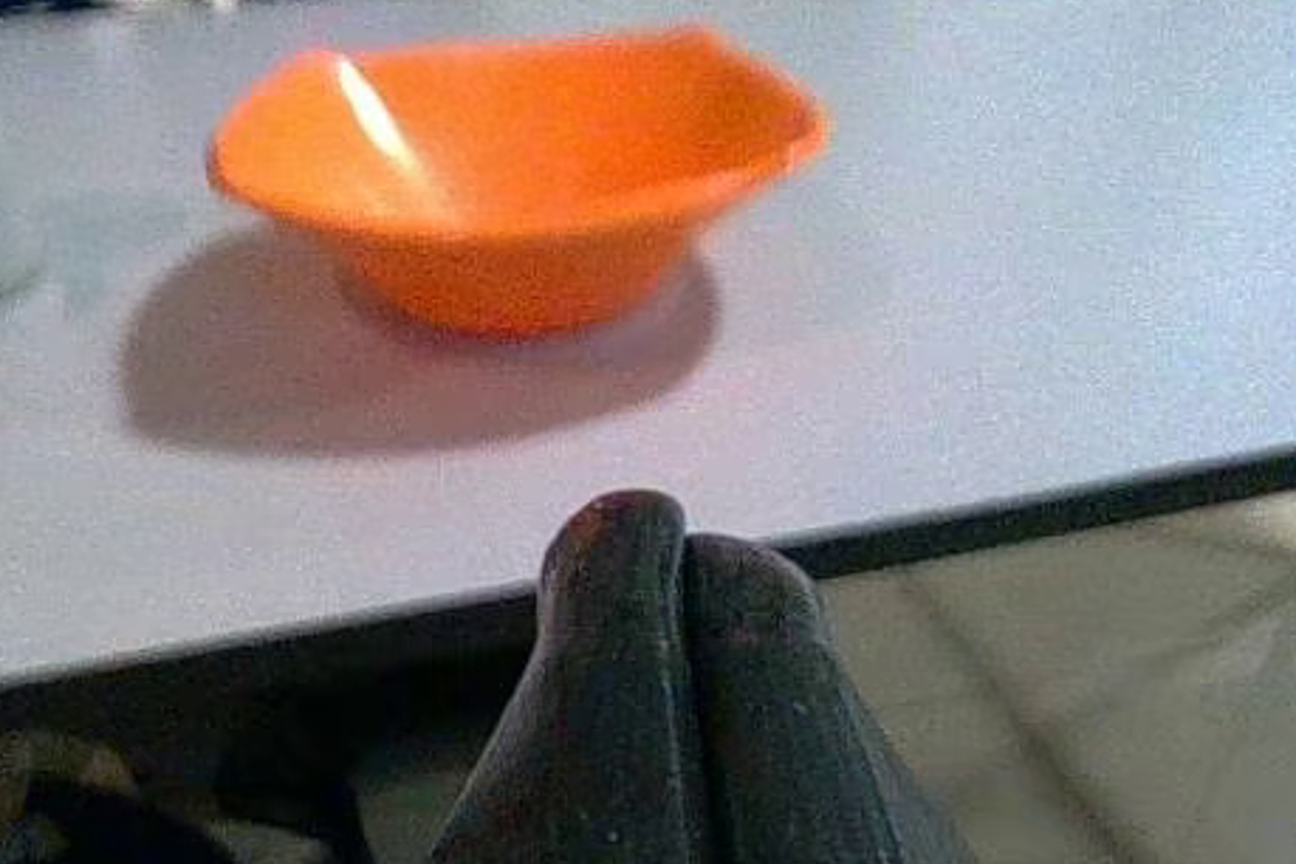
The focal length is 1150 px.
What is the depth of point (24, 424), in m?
0.301
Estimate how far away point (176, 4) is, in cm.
80.0
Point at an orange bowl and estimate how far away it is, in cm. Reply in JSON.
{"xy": [515, 190], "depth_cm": 40.0}
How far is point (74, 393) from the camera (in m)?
0.314
